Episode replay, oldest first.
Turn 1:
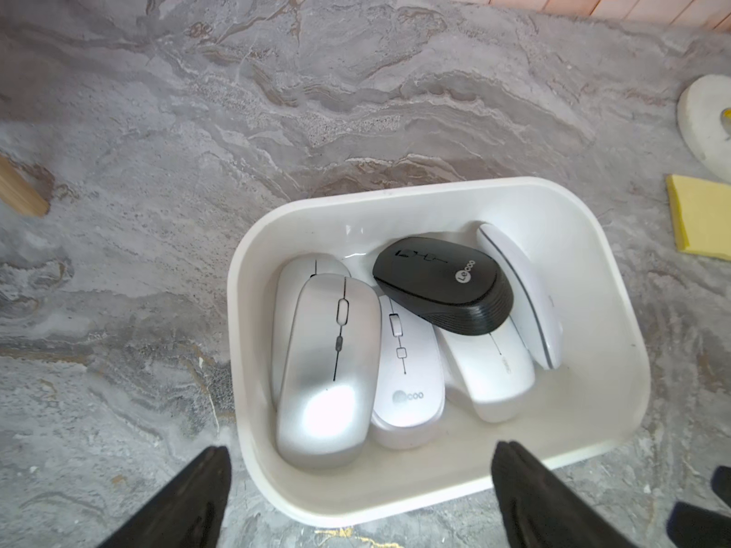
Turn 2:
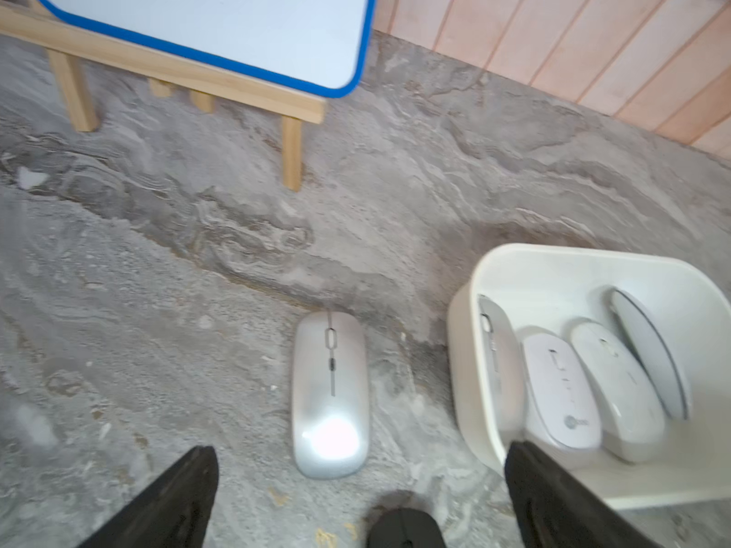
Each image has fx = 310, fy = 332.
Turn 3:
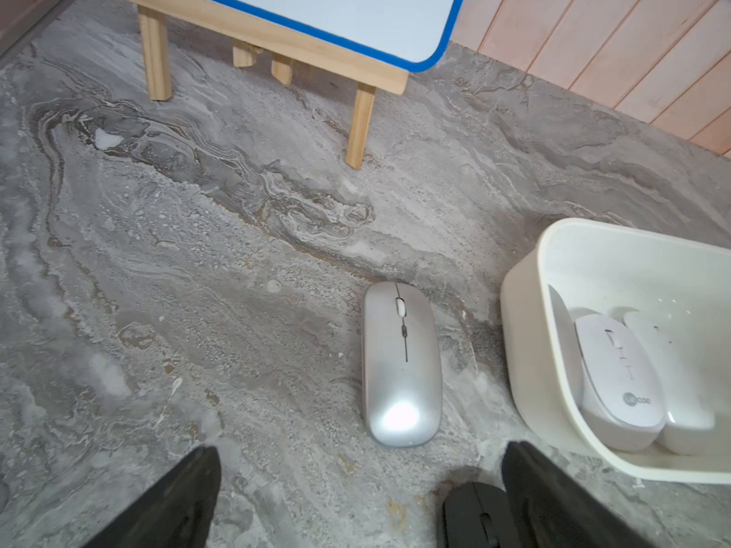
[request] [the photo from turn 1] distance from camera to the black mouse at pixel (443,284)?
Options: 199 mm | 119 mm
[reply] 199 mm
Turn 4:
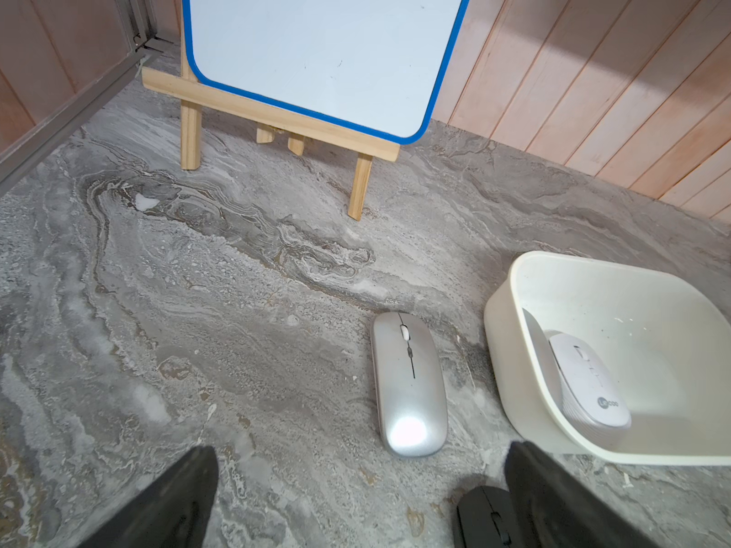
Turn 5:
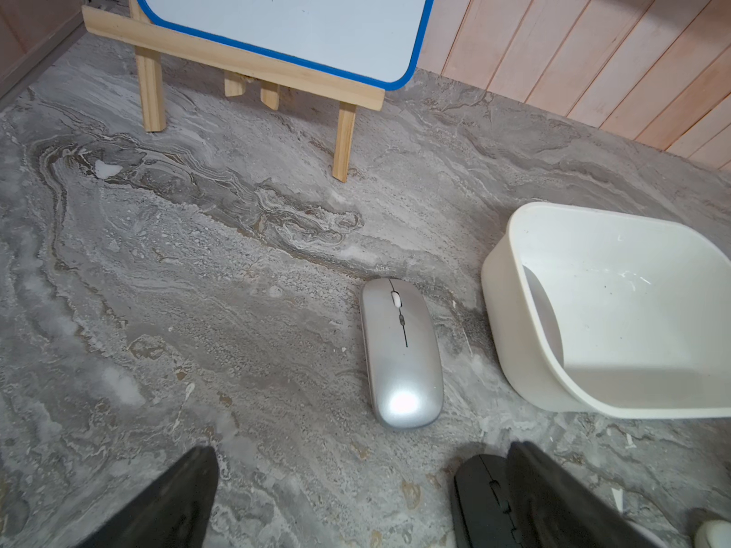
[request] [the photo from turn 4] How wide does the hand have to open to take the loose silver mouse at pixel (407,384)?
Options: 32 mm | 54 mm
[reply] 54 mm
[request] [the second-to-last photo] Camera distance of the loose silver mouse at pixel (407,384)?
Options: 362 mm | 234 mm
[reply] 234 mm
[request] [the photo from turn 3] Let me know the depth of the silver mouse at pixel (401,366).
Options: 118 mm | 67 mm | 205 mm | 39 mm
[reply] 205 mm
